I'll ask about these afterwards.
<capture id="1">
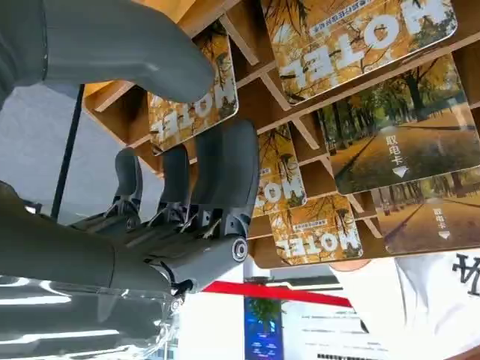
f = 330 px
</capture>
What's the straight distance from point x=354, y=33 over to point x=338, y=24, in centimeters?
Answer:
0.7
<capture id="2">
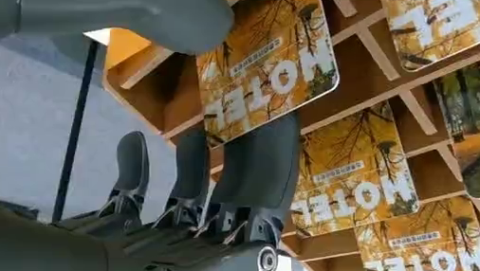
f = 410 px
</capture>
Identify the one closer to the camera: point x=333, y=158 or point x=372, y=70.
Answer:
point x=372, y=70
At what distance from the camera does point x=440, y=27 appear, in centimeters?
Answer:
10.2
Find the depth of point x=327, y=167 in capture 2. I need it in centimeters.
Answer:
16.5
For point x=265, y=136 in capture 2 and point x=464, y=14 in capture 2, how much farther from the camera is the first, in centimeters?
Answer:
3.6
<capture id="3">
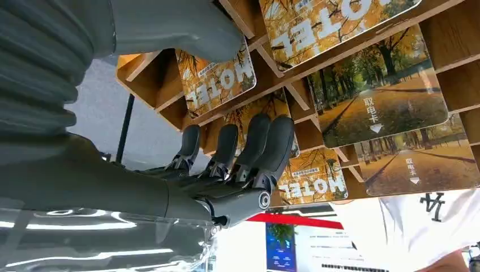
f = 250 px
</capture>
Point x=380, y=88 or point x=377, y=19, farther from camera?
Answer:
point x=380, y=88
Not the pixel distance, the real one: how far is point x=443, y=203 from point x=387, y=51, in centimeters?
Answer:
63.7
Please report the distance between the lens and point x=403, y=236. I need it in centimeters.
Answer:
57.0
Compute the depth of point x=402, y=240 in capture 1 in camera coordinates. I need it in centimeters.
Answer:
17.1
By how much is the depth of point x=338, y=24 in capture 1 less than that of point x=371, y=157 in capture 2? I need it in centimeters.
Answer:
4.4
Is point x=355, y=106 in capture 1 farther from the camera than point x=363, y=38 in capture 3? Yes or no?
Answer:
Yes
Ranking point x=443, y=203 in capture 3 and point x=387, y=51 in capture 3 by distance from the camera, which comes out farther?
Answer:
point x=443, y=203 in capture 3
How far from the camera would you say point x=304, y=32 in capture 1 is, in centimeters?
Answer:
11.6
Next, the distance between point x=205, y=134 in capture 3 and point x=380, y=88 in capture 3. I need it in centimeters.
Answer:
13.3
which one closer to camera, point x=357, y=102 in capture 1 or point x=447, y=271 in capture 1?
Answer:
point x=357, y=102 in capture 1
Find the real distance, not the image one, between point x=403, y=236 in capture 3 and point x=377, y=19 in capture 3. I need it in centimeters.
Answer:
65.7
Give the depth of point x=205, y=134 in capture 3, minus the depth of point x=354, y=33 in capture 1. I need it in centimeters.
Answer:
9.8
